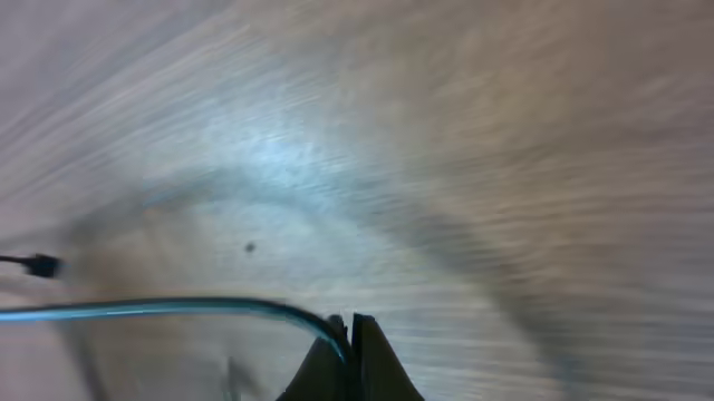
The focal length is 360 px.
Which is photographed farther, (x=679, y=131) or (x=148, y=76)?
(x=148, y=76)

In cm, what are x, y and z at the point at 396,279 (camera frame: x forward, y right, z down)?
(14.4, 1.7, 3.2)

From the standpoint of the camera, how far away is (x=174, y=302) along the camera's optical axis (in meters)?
0.21

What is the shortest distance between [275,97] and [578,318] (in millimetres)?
149

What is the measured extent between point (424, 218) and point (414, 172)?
0.02m

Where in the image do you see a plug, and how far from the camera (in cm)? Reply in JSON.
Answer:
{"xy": [42, 265], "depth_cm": 29.3}

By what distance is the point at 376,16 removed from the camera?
0.14 meters

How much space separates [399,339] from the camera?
14.5cm

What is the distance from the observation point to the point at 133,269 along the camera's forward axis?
0.23 meters

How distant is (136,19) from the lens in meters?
0.22

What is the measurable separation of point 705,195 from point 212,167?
19.6 cm

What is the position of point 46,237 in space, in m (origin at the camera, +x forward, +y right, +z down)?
(0.291, -0.249, 0.031)

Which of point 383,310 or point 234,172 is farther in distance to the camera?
point 234,172

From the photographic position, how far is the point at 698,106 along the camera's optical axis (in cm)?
9.8

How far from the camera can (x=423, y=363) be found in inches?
5.53

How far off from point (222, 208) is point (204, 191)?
0.053 feet

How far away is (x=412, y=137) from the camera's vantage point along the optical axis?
13.8cm
